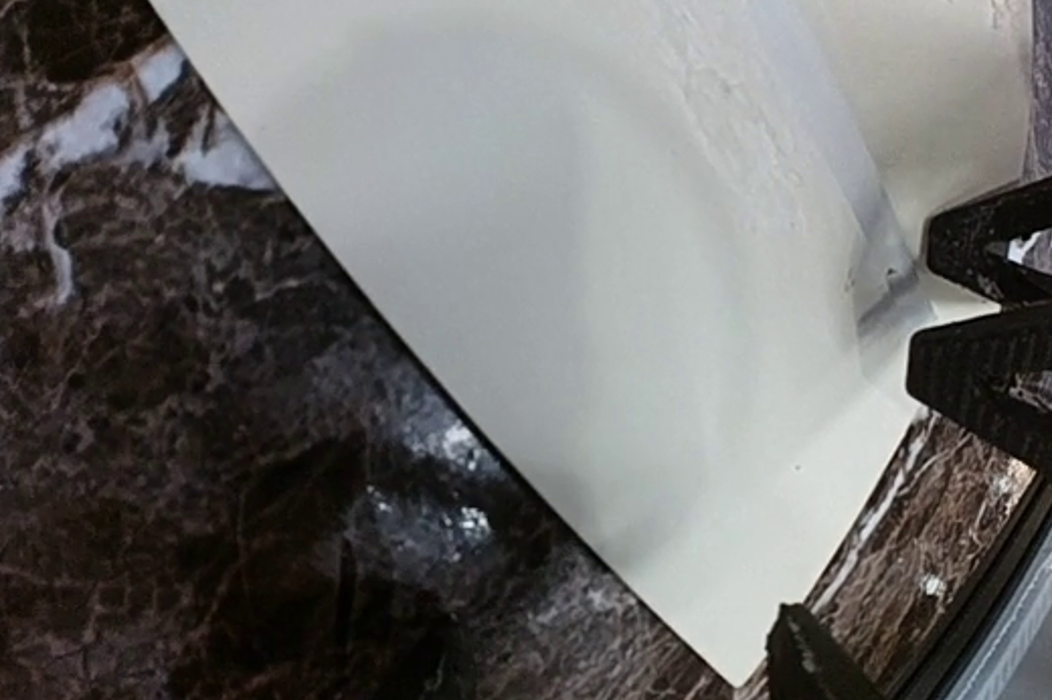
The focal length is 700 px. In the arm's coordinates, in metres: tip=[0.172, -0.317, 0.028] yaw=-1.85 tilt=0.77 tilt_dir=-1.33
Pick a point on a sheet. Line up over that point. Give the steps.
Sheet: pixel (577, 57)
Spot straight below the gripper: (556, 599)
Gap right in the image ≈ 0.006 m
Gap up in the image ≈ 0.086 m
Image right, in the arm's axes = (cos(yaw), sin(yaw)) = (cos(-1.85), sin(-1.85)) = (-0.276, -0.961)
Image up, in the arm's axes = (-sin(yaw), cos(yaw)) = (0.961, -0.276)
Move = gap right × image right + gap up × image up = 0.006 × (-0.276, -0.961) + 0.086 × (0.961, -0.276) = (0.081, -0.030) m
Goal = tip + move = (0.172, -0.317) + (0.081, -0.030) = (0.253, -0.347) m
Length of the move = √(0.081² + (-0.030)²) = 0.086 m
Lined up before moving (within 0.02 m)? 0.086 ≥ 0.02, so no
